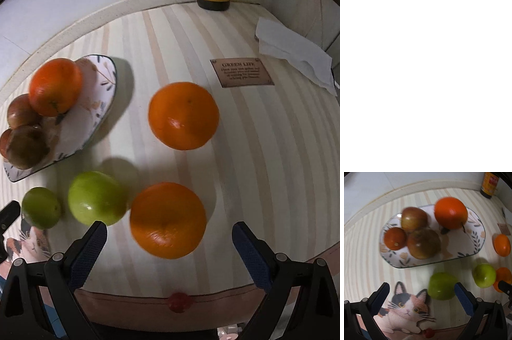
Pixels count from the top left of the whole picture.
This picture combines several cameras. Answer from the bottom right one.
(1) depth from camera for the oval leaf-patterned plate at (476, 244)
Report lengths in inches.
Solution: The depth is 6.2in.
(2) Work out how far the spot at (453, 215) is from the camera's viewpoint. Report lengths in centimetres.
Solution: Approximately 12.8cm.
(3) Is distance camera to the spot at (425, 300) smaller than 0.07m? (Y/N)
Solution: N
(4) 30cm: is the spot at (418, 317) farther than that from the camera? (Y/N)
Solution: N
